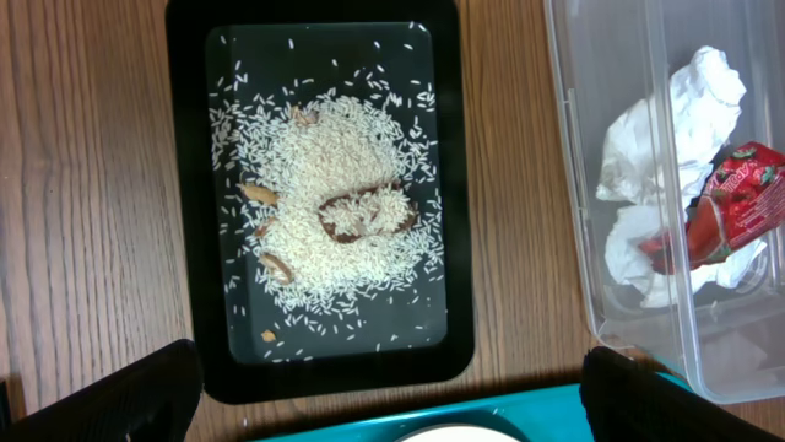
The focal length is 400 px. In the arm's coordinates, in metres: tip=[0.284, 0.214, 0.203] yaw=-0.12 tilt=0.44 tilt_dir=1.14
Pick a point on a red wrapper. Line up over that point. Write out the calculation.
Red wrapper: pixel (742, 198)
Where the gripper would land: (352, 257)
Gap right in the image ≈ 0.296 m
Gap up in the image ≈ 0.048 m
Image right, in the arm's axes = (cos(yaw), sin(yaw)) = (cos(-0.12), sin(-0.12)) = (0.993, -0.120)
Image up, in the arm's axes = (-sin(yaw), cos(yaw)) = (0.120, 0.993)
Move = gap right · image right + gap up · image up = 0.296 · (0.993, -0.120) + 0.048 · (0.120, 0.993) = (0.300, 0.012) m
Target = tip + move = (0.284, 0.214) + (0.300, 0.012) = (0.584, 0.226) m
Distance to move = √(0.300² + 0.012²) = 0.300 m
Lined up before moving (within 0.02 m)? 0.300 ≥ 0.02, so no
